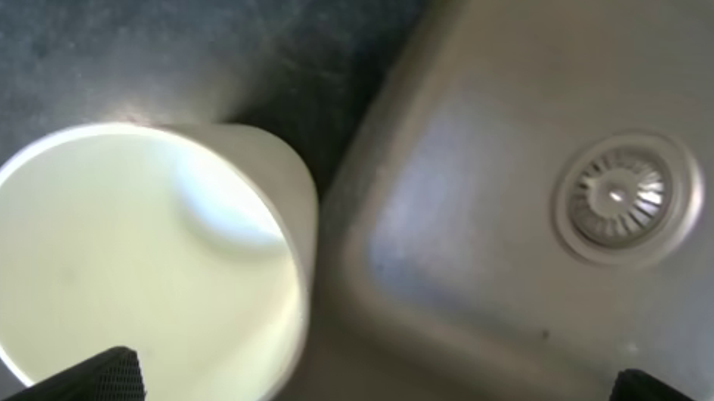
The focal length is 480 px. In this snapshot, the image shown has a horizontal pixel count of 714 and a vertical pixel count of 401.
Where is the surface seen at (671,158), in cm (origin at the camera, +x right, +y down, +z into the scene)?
(11.2, -1.5, 16.7)

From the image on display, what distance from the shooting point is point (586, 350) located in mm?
184

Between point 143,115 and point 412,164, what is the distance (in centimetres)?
9.5

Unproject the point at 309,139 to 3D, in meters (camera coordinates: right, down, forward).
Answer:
(-0.017, -0.021, 0.170)

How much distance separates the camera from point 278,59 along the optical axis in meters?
0.164

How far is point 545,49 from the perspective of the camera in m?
0.161

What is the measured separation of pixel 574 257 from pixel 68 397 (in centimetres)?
16.1

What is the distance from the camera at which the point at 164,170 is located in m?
0.167

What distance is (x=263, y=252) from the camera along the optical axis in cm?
17.8

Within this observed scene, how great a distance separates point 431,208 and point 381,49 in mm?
58

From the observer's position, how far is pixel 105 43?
0.545 ft

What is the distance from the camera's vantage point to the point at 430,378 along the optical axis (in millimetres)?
189

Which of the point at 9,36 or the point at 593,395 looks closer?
the point at 9,36

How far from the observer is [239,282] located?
0.567 ft

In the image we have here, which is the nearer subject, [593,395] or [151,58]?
[151,58]

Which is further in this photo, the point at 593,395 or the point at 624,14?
the point at 593,395

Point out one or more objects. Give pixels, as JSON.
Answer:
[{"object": "cup", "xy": [139, 279]}]

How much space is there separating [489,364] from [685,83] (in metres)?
0.124
